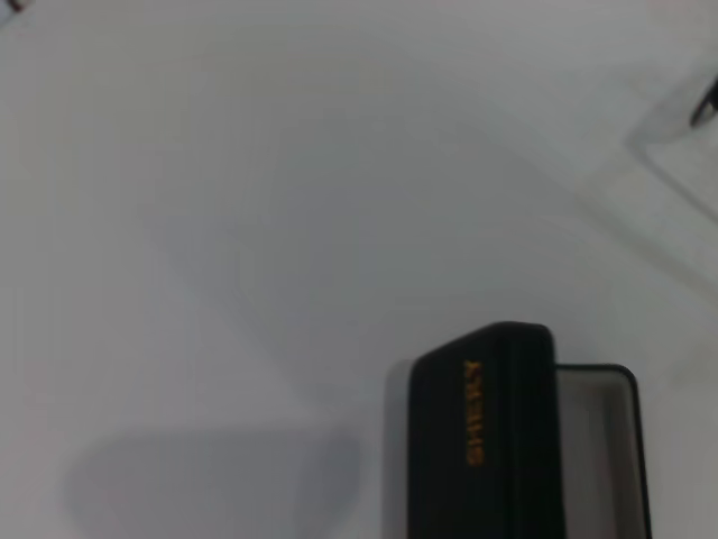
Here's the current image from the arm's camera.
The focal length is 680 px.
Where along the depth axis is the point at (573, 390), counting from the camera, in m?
0.251 m.

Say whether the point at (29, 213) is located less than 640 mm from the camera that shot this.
Yes.

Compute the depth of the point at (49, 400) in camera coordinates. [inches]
10.0 in.

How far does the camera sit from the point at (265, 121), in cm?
28.6 cm.

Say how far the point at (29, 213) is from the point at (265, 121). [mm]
102 mm.

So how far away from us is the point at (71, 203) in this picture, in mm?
279 mm.

